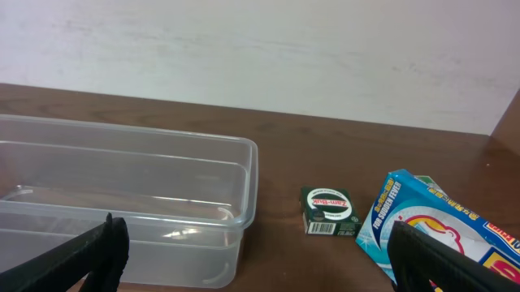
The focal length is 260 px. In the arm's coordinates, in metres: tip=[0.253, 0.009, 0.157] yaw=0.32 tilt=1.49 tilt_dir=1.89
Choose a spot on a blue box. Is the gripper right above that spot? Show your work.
Blue box: pixel (430, 223)
Where the gripper would land: below the picture
Offset right in the picture ~ 0.160 m
Offset up in the picture ~ 0.109 m
Picture right, in the arm's axes = (cos(yaw), sin(yaw)) = (cos(0.32), sin(0.32)) = (0.949, 0.315)
Picture up, in the arm's axes = (-sin(yaw), cos(yaw)) = (-0.315, 0.949)
Move = offset right * picture right + offset up * picture up = 0.160 * (0.949, 0.315) + 0.109 * (-0.315, 0.949) = (0.118, 0.154) m
Goal = tip + move = (0.253, 0.009) + (0.118, 0.154) = (0.371, 0.163) m
Distance to move = sqrt(0.118**2 + 0.154**2) = 0.194 m
Lined up (within 0.02 m)? 0.194 >= 0.02, so no
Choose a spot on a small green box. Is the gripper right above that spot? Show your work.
Small green box: pixel (330, 210)
Where the gripper would land: below the picture
Offset right in the picture ~ 0.093 m
Offset up in the picture ~ 0.177 m
Picture right, in the arm's axes = (cos(yaw), sin(yaw)) = (cos(0.32), sin(0.32)) = (0.949, 0.315)
Picture up, in the arm's axes = (-sin(yaw), cos(yaw)) = (-0.315, 0.949)
Move = offset right * picture right + offset up * picture up = 0.093 * (0.949, 0.315) + 0.177 * (-0.315, 0.949) = (0.033, 0.197) m
Goal = tip + move = (0.253, 0.009) + (0.033, 0.197) = (0.286, 0.206) m
Distance to move = sqrt(0.033**2 + 0.197**2) = 0.200 m
Lined up (within 0.02 m)? 0.200 >= 0.02, so no
